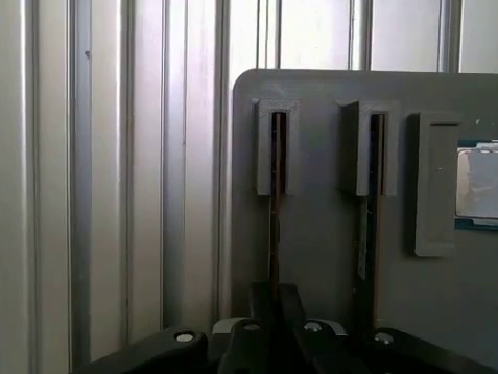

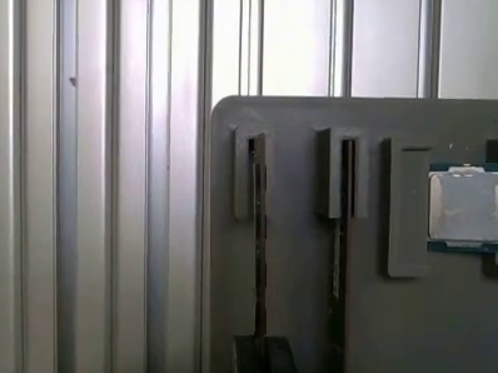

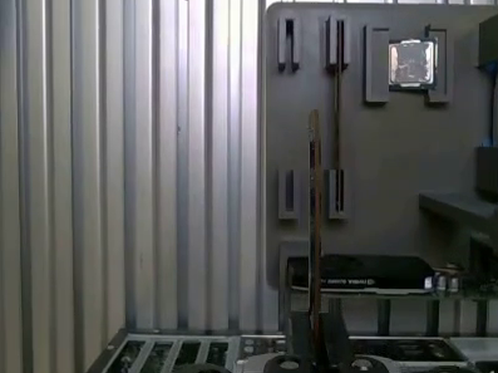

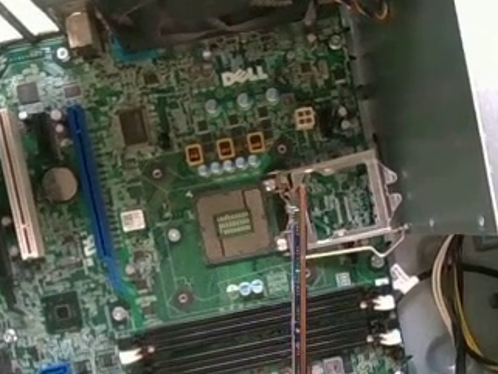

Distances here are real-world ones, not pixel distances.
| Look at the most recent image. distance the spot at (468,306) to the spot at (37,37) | 12.0 inches |
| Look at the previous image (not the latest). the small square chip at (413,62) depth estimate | 13.9 inches |
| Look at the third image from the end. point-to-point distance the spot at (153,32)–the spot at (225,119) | 1.9 inches |
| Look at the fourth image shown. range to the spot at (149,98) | 14.5 inches |
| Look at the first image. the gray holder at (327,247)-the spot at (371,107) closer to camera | the spot at (371,107) |
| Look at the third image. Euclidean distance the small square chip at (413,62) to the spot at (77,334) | 12.8 inches |
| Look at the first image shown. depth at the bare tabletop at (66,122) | 6.6 inches |
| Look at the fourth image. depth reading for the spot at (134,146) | 14.4 inches |
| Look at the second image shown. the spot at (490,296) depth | 8.7 inches |
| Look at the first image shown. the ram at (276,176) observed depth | 6.0 inches |
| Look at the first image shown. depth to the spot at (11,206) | 6.7 inches |
